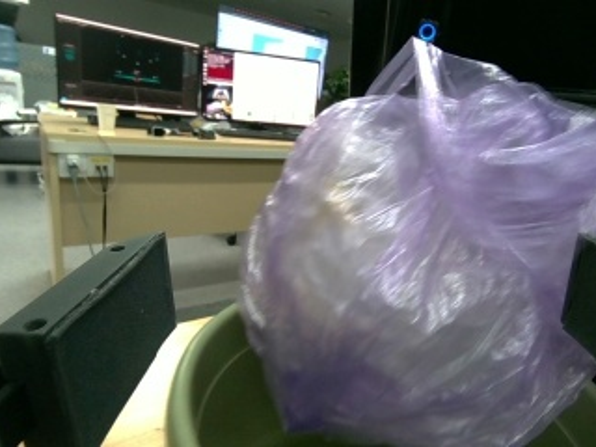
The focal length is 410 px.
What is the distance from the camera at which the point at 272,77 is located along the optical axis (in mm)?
2130

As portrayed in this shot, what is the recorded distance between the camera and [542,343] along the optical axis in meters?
0.128

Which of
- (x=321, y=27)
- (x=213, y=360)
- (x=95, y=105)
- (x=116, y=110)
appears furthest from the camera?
(x=321, y=27)

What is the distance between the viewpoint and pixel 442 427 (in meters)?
0.138

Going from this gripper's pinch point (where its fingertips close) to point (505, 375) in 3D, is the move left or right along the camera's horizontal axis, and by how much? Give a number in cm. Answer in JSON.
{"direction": "right", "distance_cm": 5.0}

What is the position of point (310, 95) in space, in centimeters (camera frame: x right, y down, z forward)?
(7.1, -69.4, 220.0)

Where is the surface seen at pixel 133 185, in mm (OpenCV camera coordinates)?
(-617, -145, 1580)

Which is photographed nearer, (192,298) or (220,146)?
(220,146)

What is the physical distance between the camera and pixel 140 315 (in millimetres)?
79

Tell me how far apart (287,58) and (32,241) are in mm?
1696

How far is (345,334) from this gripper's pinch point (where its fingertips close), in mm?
45

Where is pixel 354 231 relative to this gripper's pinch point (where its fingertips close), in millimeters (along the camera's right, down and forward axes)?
(3, -4, 40)

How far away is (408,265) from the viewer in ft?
0.465

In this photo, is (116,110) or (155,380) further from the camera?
(116,110)

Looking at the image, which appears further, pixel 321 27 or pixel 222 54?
pixel 321 27

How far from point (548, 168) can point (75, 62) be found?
1.946 meters

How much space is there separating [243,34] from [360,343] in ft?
17.432

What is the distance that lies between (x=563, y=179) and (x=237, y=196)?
5.787ft

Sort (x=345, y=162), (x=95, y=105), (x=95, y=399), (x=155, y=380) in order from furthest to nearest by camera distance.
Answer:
(x=95, y=105) → (x=155, y=380) → (x=345, y=162) → (x=95, y=399)

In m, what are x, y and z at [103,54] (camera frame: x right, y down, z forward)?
(-0.806, -0.704, 1.750)

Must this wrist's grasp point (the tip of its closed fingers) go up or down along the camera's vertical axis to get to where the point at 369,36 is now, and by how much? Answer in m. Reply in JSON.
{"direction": "up", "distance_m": 0.728}

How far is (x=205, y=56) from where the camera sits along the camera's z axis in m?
2.031

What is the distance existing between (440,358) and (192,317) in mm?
1761

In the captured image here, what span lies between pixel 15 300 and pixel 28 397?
6.764 feet

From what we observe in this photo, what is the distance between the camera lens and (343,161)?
16.8 centimetres

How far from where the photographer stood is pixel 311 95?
220.3 centimetres

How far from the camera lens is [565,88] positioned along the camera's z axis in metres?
1.044
